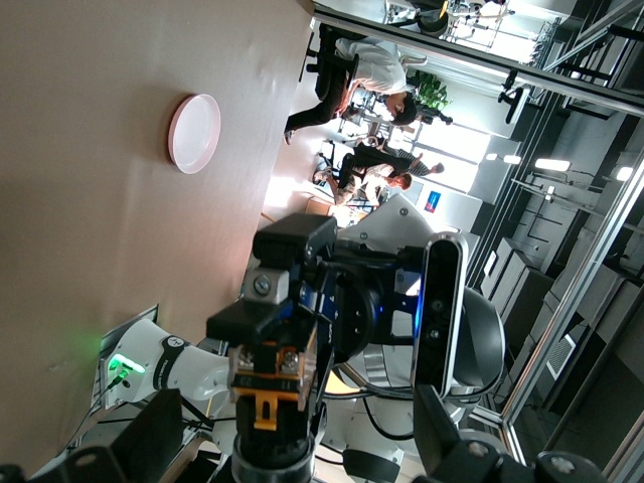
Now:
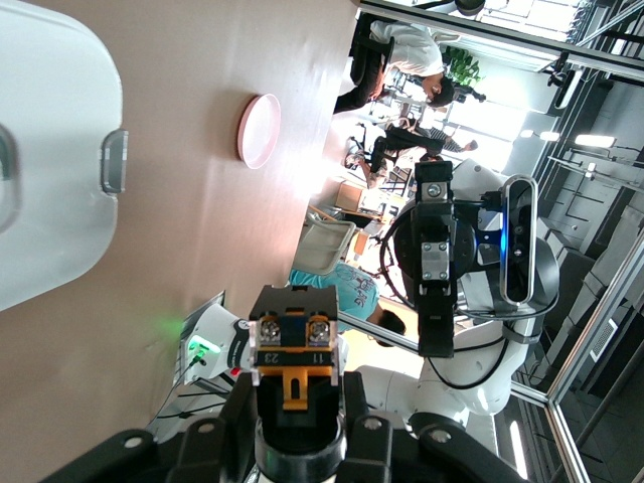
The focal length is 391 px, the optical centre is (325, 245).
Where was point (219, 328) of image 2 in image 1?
[146, 346]
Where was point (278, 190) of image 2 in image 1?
[222, 199]
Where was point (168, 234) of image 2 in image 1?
[78, 240]
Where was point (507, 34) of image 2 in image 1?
[459, 51]
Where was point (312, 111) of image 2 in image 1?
[261, 118]
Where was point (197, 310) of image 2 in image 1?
[121, 326]
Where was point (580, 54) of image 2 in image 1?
[528, 74]
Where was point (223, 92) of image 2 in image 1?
[147, 87]
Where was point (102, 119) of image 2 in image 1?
out of view
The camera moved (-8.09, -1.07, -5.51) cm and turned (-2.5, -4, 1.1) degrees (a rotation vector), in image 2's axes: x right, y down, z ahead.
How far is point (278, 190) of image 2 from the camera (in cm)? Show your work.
Same point in image 1: (222, 199)
Lens distortion: small
Without the rotation = (222, 199) rotated by (2.5, 4, -1.1) degrees = (249, 184)
Shift in x = 249 - 278 = -29 px
Pixels from centre = 249 - 325 = -76 px
Depth = (focal length * move right - pixels from centre * move ahead) / shift = (391 * (-8.09) - (-76) * (-5.51)) / (-29) = (-3163.19 - 418.76) / (-29) = -3581.95 / (-29) = 123.5 cm
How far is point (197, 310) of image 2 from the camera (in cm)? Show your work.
Same point in image 1: (121, 326)
Lens distortion: small
Without the rotation = (121, 326) rotated by (2.5, 4, -1.1) degrees = (157, 309)
Shift in x = 157 - 197 = -40 px
Pixels from centre = 157 - 325 = -168 px
Depth = (focal length * move right - pixels from centre * move ahead) / shift = (391 * (-8.09) - (-168) * (-5.51)) / (-40) = (-3163.19 - 925.68) / (-40) = -4088.87 / (-40) = 102.2 cm
